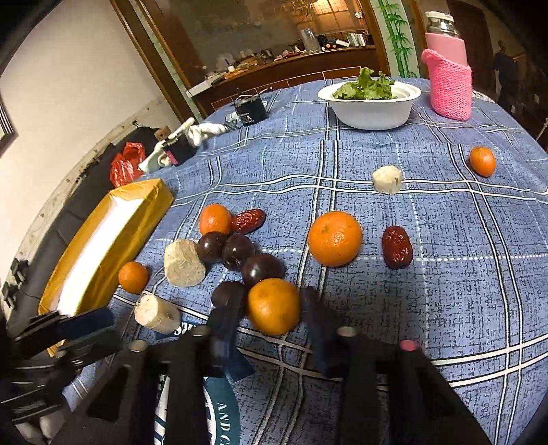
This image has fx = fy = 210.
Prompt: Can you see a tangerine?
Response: Yes.

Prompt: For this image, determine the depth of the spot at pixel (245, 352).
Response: 0.123 meters.

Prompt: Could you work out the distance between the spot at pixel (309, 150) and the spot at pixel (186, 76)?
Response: 1.465 meters.

